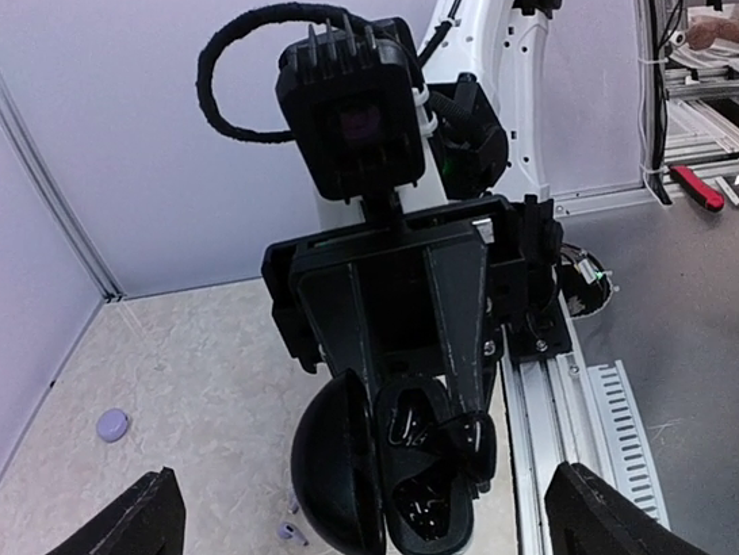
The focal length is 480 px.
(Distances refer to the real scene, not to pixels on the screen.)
measured distance point column 452, row 165 to point column 0, row 163:
79.6 centimetres
measured distance point column 623, row 104 to point column 81, row 107:
84.8 centimetres
measured distance point column 310, row 225 to point column 532, row 274:
39.8 centimetres
sensor-to-point column 310, row 225 distance:
77.1 centimetres
point column 452, row 165 z distance from camera:
28.3 centimetres
point column 0, row 163 range from camera:
64.6 centimetres
point column 352, row 144 depth value:
13.3 centimetres
